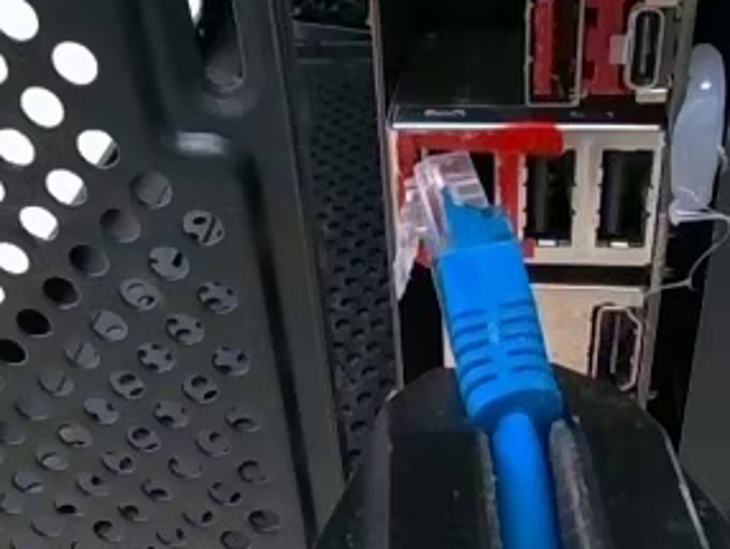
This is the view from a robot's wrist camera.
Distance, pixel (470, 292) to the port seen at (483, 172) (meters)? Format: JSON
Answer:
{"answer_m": 0.032}
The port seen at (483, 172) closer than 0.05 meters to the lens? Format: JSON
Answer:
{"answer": false}
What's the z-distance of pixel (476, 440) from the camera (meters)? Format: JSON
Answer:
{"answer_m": 0.073}
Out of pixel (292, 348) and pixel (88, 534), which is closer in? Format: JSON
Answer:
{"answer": "pixel (292, 348)"}
